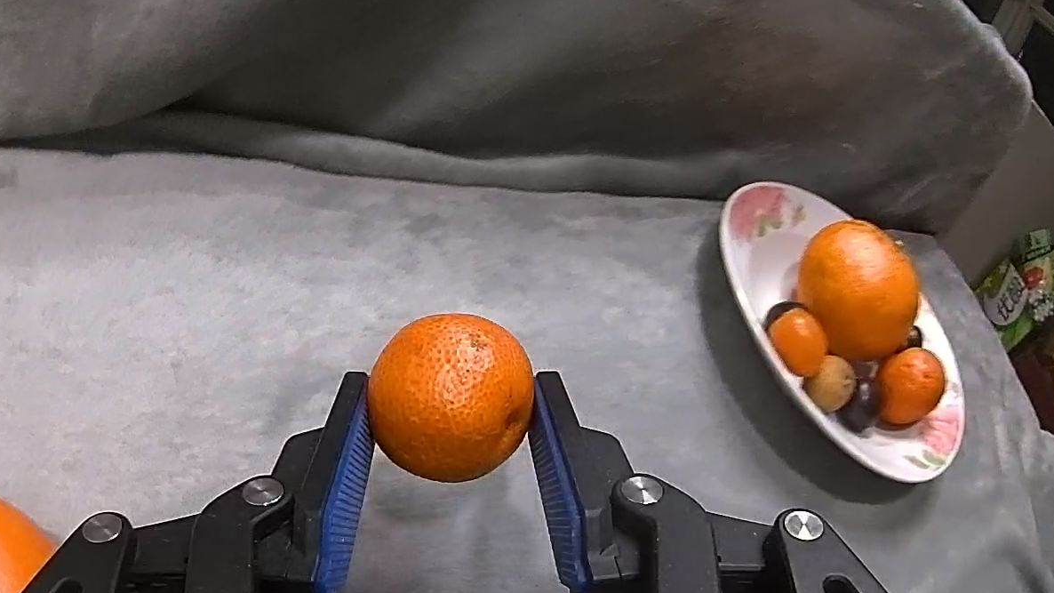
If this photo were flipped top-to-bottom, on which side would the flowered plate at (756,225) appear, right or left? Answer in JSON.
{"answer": "right"}
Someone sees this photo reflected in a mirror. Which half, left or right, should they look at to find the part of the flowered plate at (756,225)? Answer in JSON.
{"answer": "left"}
